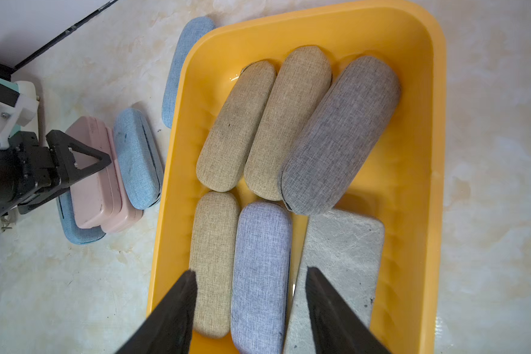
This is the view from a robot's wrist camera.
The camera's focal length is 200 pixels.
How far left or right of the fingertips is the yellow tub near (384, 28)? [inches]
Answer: 4.8 in to the right.
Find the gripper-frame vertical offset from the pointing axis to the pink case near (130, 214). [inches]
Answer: 4.8 in down.
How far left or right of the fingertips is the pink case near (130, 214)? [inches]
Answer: 7.8 in to the left.
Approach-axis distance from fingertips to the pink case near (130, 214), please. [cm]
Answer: About 19.5 cm.
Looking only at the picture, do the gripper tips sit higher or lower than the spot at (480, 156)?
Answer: Lower.
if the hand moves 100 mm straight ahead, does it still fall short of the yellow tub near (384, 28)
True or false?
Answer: True.
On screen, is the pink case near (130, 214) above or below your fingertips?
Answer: Above.
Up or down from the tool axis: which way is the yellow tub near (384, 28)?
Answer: Up.
